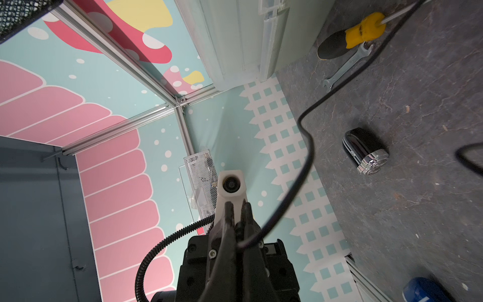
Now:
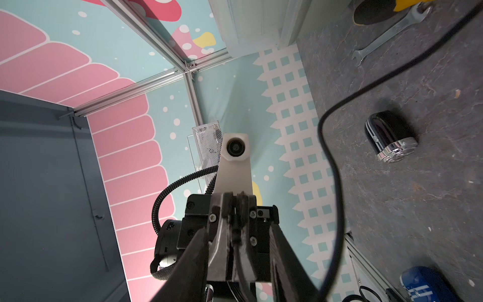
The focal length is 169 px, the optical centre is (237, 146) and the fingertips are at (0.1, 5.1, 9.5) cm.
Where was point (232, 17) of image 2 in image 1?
[216, 58]
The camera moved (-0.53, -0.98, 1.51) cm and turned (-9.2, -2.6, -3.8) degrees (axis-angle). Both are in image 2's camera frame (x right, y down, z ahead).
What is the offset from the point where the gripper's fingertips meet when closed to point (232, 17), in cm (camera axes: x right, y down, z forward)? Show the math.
Same point in image 1: (216, 58)
Lens distortion: small
Without the rotation = (216, 58) rotated by (9.2, 2.6, 3.8) degrees = (229, 19)
Shift in x = 229 - 232 = -3 px, too small to triangulate
Estimated depth ≈ 23.9 cm
Right of the camera ≈ -0.8 cm
Down from the camera ≈ -17.0 cm
From the fingertips = (right, down, depth) - fingertips = (-0.8, -17.0, 23.9) - (0.1, 5.1, 9.5) = (-0.9, -22.1, 14.4) cm
Between the fingers? no
